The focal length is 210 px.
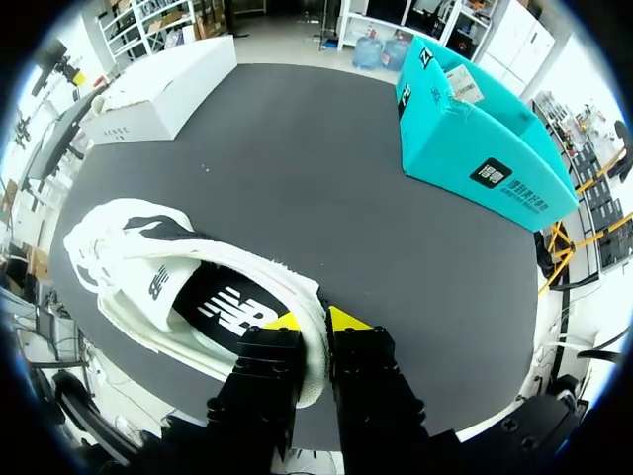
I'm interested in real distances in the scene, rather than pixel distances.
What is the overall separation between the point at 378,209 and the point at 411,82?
248 millimetres

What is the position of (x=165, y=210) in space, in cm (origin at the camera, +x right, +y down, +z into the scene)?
(-18.8, -2.9, 20.8)

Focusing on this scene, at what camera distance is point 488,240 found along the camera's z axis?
0.272 meters

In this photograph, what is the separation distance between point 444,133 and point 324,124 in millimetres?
195

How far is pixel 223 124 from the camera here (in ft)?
1.004

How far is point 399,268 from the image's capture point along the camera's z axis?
0.246 meters

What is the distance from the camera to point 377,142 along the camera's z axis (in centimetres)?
31.2

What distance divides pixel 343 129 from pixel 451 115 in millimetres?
185

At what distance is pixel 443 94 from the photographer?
0.543 feet

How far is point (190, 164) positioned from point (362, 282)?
1.004ft

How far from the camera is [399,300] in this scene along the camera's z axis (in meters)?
0.233

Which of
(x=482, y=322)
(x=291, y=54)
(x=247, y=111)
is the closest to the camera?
(x=482, y=322)

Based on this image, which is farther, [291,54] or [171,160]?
[291,54]

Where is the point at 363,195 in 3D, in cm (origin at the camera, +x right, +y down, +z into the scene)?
(6.1, -5.1, 27.5)

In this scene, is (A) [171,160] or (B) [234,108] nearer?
(A) [171,160]

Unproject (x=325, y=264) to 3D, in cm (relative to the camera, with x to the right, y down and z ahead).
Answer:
(0.9, 3.6, 24.1)

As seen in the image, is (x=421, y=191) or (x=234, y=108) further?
(x=234, y=108)

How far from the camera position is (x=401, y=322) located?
0.224m

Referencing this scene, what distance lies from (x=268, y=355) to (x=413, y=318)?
211mm

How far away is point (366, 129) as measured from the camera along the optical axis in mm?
321

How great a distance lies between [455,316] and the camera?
0.229 meters

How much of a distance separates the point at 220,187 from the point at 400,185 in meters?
0.258

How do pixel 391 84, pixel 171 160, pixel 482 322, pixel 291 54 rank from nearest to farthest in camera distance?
pixel 482 322 → pixel 171 160 → pixel 391 84 → pixel 291 54
